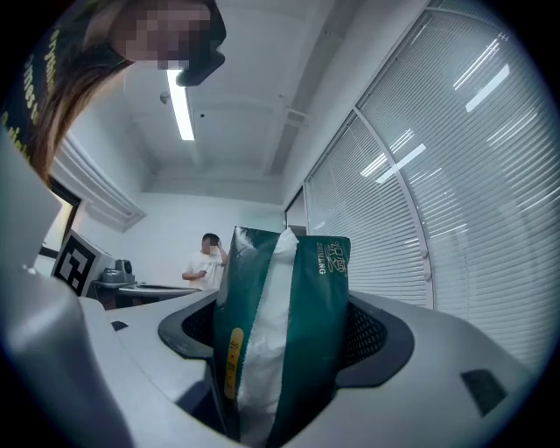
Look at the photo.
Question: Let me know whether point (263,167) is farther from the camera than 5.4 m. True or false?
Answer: false

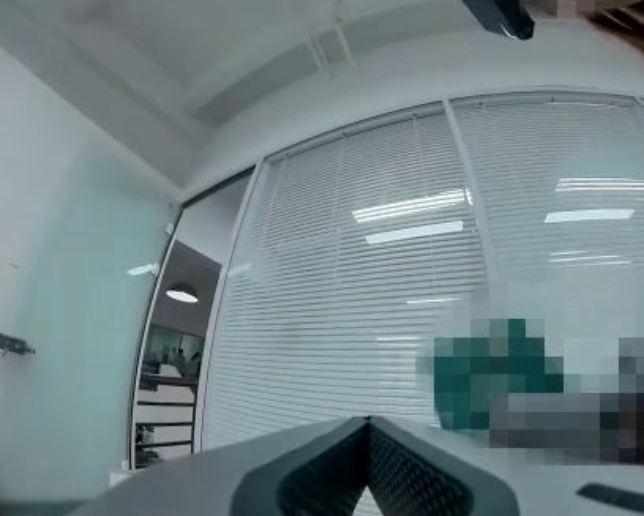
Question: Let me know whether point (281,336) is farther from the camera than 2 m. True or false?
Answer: false

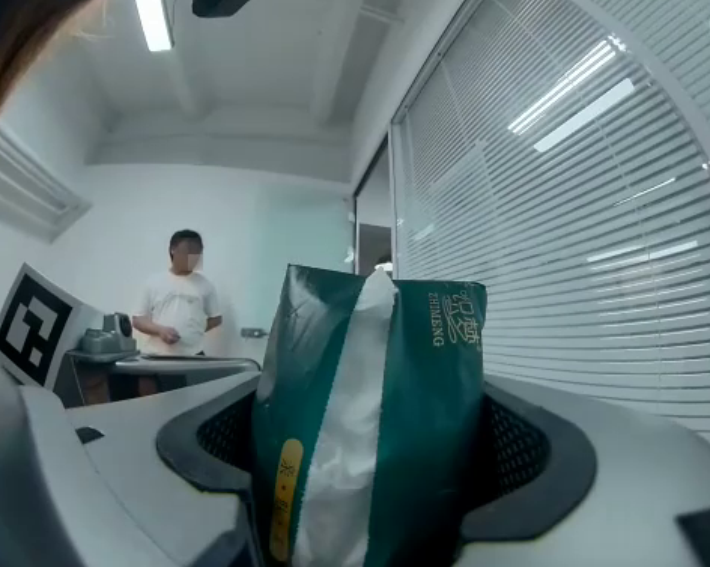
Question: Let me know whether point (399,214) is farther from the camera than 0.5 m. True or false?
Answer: true

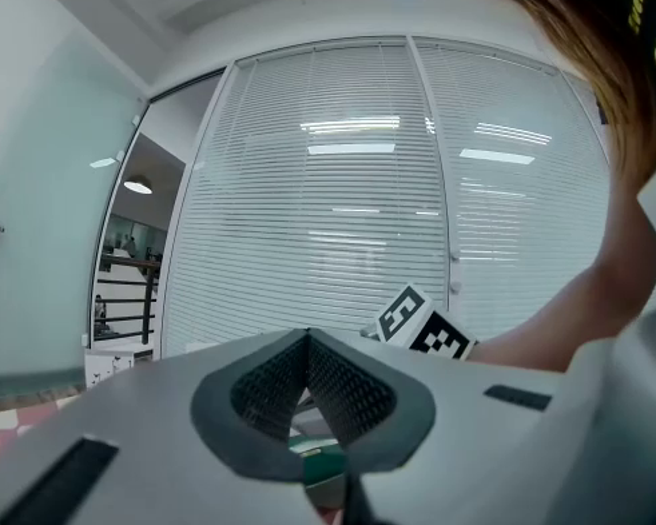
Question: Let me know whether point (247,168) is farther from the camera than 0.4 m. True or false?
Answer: true

